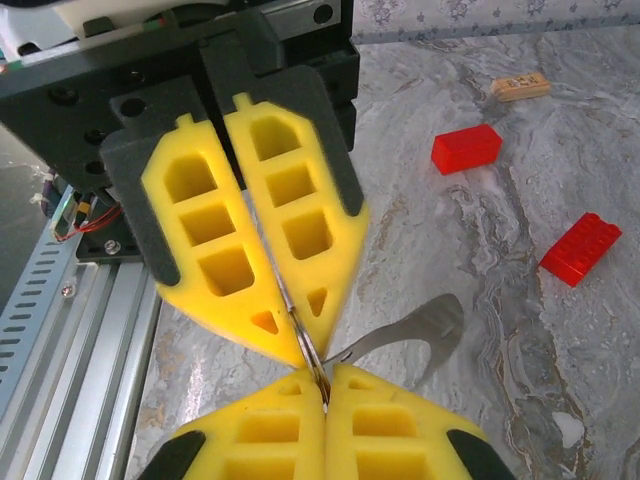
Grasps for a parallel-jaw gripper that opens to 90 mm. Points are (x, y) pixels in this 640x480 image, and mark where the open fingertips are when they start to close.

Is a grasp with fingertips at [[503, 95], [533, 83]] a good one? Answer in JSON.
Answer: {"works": false, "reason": "too_narrow"}

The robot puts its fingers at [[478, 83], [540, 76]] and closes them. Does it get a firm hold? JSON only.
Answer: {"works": false, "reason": "slips"}

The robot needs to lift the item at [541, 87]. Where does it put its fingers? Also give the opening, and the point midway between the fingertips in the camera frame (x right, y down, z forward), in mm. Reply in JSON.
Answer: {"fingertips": [[498, 76], [539, 105]], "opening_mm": 72, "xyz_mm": [242, -185, 476]}

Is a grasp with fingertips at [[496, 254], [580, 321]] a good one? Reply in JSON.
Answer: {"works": false, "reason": "misses"}

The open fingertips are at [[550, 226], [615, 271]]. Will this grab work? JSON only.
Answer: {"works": true}

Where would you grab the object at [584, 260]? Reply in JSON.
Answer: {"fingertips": [[548, 234], [608, 272]]}

